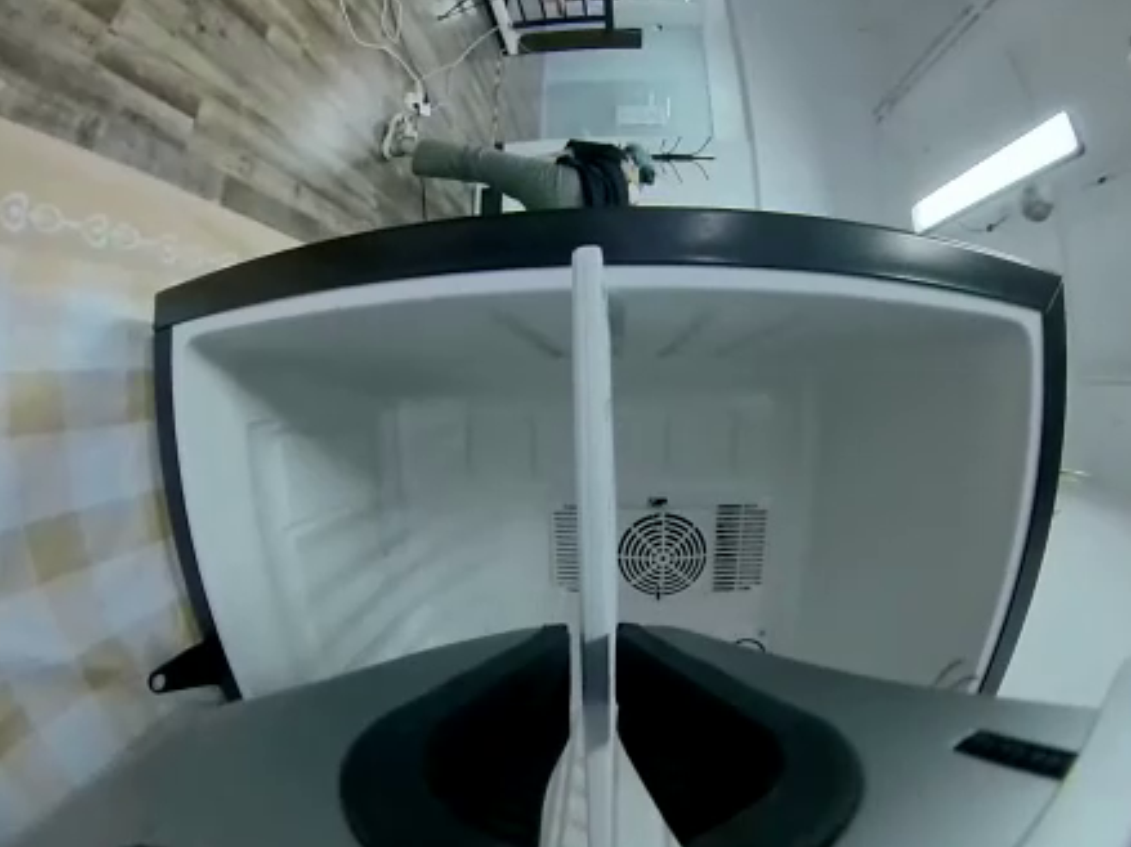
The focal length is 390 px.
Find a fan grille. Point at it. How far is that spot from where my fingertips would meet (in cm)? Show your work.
Where the fingertips would meet: at (619, 608), depth ≈ 11.0 cm
Fan grille: at (663, 549), depth ≈ 34.5 cm
Ahead = object depth - fingertip depth = 34.5 - 11.0 = 23.5 cm
Right of the fingertips ≈ 5.6 cm
Down from the fingertips ≈ 5.7 cm
Total distance = √(ahead² + right² + down²) = √(23.5² + 5.6² + 5.7²) = 24.8 cm
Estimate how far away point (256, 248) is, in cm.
23.3
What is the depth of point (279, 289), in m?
0.133
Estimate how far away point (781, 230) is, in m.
0.120
